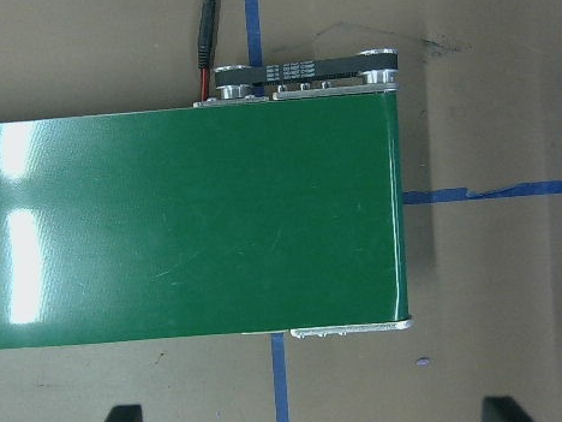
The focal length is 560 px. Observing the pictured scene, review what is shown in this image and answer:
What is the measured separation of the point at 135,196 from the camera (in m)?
0.362

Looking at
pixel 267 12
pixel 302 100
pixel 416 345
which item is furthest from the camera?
pixel 416 345

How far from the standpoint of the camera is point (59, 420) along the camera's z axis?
0.448 m

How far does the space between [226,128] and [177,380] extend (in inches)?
8.42

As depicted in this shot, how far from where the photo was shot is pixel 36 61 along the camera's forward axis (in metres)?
0.417

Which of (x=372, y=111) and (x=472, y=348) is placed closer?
(x=372, y=111)

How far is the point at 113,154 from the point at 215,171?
68mm

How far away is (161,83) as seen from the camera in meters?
0.419

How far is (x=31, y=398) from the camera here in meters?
0.445

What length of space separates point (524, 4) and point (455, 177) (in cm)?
13.8

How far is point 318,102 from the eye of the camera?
0.354 meters

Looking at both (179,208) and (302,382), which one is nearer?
(179,208)

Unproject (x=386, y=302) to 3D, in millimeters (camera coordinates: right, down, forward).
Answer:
(69, 60, 366)

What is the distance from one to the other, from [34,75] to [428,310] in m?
0.355

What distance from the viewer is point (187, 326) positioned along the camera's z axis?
0.367 metres

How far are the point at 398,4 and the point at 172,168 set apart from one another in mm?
210

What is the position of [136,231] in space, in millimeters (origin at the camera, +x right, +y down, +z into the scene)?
(-95, 13, 364)

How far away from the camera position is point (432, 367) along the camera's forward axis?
44.5 centimetres

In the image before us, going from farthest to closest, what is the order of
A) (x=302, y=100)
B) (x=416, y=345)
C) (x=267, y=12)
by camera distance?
(x=416, y=345), (x=267, y=12), (x=302, y=100)

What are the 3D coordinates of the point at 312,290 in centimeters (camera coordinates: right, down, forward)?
(2.1, 5.2, 36.5)

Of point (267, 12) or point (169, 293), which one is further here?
point (267, 12)

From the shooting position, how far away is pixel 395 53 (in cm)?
35.4

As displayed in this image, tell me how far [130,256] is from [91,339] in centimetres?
6.1
